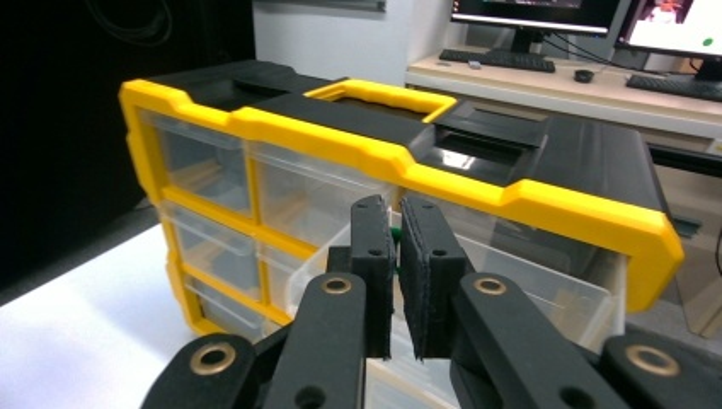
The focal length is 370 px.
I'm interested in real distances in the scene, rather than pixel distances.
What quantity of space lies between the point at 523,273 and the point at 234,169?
8.97 inches

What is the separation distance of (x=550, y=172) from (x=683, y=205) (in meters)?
1.363

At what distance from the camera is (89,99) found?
1.256m

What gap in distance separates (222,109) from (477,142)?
195 mm

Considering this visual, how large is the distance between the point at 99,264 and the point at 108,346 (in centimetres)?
17.4

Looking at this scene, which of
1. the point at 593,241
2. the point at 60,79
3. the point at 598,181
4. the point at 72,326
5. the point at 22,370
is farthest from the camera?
the point at 60,79

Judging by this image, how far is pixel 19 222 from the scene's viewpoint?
47.11 inches

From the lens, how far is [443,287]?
7.9 centimetres

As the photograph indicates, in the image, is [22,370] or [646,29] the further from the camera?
[646,29]

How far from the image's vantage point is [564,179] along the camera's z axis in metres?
0.189

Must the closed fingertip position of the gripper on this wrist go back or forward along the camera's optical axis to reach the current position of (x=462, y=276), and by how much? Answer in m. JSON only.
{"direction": "back", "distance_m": 0.038}

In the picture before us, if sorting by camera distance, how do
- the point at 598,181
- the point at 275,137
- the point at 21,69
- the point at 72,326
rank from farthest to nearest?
the point at 21,69 → the point at 72,326 → the point at 275,137 → the point at 598,181

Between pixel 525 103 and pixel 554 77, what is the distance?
0.771ft

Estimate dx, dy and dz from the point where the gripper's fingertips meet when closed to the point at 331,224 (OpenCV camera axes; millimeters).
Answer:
(-30, 8, 157)

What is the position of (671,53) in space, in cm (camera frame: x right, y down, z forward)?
(111.5, -53.9, 131.5)

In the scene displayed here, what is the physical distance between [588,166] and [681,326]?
5.305 ft

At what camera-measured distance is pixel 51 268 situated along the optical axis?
131.3 cm

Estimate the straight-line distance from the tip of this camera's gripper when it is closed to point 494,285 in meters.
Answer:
0.045

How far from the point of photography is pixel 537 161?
208 millimetres

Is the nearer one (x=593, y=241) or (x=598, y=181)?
(x=593, y=241)

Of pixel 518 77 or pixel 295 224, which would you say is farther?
pixel 518 77

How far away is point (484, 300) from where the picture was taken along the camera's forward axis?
66 millimetres

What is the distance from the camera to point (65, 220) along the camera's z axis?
1319 millimetres

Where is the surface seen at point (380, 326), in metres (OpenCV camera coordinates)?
(0.005, 0.027, 0.082)

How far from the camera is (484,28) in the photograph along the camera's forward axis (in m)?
1.749

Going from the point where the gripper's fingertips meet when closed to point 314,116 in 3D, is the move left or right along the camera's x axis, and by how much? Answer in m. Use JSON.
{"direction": "left", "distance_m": 0.040}

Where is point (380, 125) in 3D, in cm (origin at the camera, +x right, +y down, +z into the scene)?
(1.4, -5.2, 24.5)
